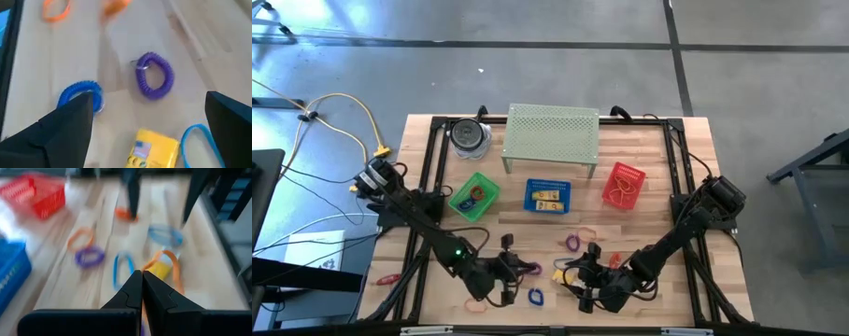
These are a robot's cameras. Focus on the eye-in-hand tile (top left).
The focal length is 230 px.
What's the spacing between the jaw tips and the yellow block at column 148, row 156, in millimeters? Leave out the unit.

104

